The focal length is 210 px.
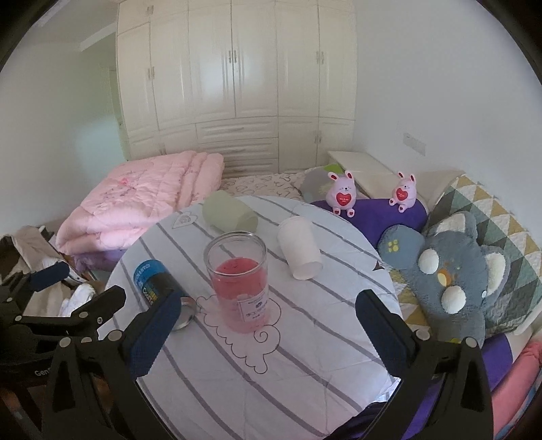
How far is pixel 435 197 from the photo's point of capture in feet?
2.376

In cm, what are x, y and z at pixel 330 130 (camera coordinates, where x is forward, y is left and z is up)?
(186.8, -64.9, 102.7)

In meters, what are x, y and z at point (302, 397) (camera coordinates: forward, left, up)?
(0.195, -0.044, -0.202)

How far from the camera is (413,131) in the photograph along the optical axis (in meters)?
1.010

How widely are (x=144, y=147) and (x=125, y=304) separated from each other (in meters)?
2.115

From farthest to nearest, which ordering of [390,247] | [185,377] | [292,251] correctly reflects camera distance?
[390,247], [292,251], [185,377]

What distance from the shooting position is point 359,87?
151.4 centimetres

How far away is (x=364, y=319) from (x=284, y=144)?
6.807ft

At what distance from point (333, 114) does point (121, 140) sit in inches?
119.20

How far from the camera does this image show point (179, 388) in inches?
7.85

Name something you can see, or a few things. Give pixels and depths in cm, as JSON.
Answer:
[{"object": "white paper cup", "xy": [300, 249], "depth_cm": 33.1}, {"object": "green cup", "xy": [230, 215], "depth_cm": 40.7}]

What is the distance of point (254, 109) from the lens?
1.723m

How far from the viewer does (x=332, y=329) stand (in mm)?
269

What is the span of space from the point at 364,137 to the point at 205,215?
1840mm

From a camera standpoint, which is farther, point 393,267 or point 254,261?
point 393,267

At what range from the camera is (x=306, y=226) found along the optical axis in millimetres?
361

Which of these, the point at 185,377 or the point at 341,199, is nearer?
the point at 185,377

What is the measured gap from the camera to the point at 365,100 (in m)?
1.496
